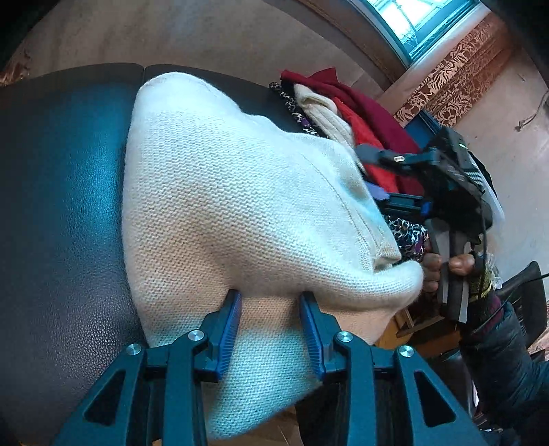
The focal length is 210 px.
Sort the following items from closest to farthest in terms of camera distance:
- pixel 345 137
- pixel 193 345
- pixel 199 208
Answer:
pixel 193 345 → pixel 199 208 → pixel 345 137

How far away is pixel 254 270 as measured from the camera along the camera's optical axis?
0.103 m

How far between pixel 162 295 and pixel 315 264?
0.263 ft

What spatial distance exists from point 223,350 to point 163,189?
8.0cm

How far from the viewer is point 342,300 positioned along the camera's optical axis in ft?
0.393

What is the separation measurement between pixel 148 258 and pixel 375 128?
20.63 inches

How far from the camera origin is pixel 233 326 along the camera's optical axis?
0.090 metres

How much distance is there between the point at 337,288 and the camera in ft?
0.377

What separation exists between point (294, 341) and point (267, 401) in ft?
0.126

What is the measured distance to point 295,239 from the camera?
0.108m

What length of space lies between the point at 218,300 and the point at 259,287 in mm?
23

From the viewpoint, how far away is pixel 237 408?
3.02 inches

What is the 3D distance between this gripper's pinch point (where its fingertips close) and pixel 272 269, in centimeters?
3.3

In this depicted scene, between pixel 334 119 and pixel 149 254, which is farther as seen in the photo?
pixel 334 119

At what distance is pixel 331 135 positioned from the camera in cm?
41.0

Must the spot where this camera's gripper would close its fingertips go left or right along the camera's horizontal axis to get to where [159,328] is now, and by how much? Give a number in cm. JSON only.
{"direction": "left", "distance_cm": 5.9}

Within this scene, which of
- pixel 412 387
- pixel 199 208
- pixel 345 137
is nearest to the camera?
pixel 412 387

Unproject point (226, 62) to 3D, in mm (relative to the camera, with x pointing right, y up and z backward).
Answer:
(-134, 512, -453)

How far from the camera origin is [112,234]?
0.135 m

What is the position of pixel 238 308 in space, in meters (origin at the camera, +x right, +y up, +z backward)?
(-0.017, -0.037, -0.102)

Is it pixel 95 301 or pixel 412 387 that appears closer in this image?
pixel 412 387

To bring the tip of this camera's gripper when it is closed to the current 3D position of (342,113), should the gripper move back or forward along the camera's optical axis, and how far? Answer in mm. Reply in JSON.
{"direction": "forward", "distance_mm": 291}

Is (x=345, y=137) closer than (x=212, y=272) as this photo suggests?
No

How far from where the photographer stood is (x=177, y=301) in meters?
0.094

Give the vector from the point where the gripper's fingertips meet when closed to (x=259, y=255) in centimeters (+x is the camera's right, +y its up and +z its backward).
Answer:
(-0.5, 2.6, 3.0)

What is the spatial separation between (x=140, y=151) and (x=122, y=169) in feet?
0.312

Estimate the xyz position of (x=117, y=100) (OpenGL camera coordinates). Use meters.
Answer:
(-0.231, 0.204, -0.202)
